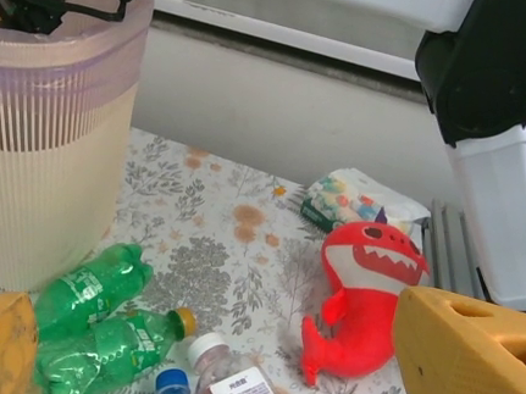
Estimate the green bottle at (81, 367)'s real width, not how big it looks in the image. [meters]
I'd estimate 0.058 m.
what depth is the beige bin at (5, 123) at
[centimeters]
It's 39.5 cm away.
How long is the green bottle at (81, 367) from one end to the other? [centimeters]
Around 15.8 cm long.
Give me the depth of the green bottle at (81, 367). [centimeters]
Somewhere near 40.9 cm.
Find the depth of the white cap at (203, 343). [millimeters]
Looks like 466 mm.
